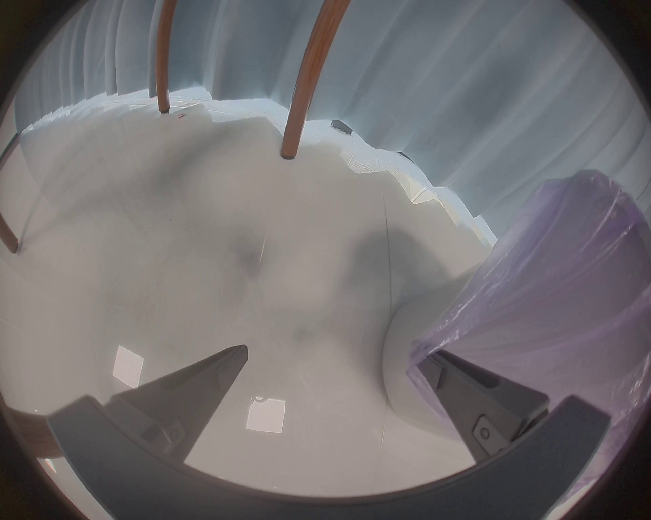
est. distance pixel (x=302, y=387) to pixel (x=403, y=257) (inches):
9.2
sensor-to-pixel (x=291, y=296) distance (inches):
7.1
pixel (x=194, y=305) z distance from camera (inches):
5.4
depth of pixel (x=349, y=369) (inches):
6.5
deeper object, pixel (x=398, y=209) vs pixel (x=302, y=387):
pixel (x=398, y=209)
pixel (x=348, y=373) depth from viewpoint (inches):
6.4
